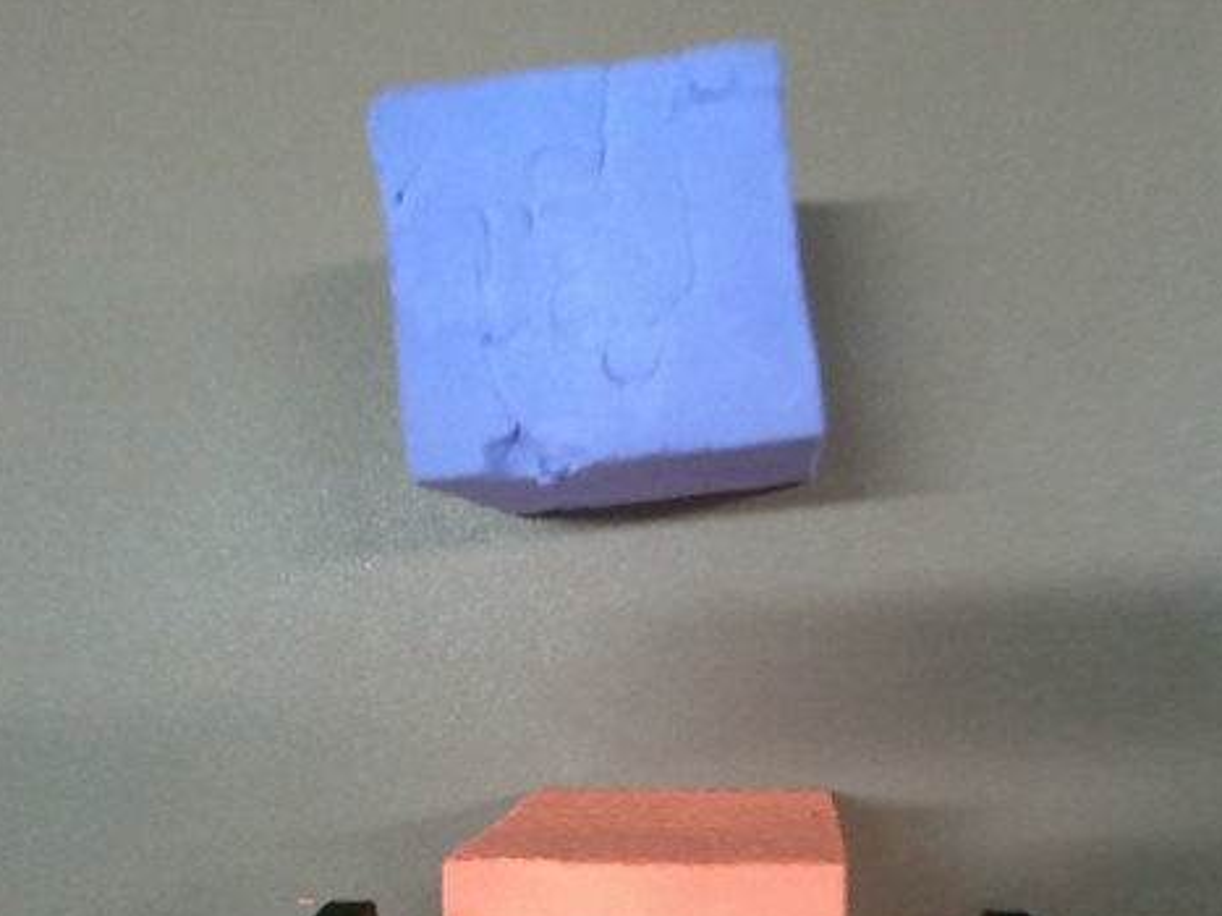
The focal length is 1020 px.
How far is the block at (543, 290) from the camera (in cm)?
14.8
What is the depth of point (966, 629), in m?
0.20
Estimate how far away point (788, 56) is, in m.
0.21
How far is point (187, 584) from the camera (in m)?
0.21
